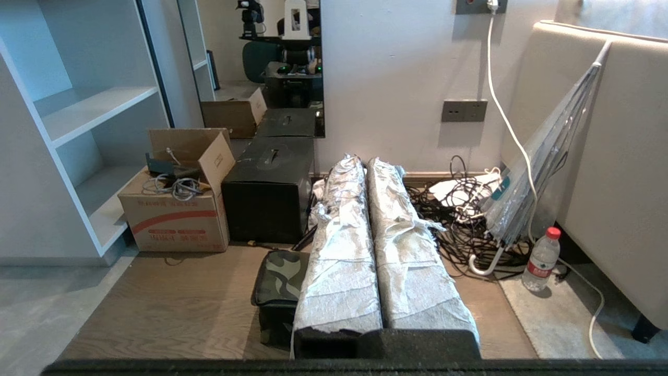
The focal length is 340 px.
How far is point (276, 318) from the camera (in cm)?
77.4
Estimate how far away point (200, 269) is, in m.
1.093
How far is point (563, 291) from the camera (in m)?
0.996
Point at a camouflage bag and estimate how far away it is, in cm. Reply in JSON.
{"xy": [284, 265], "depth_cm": 86.0}
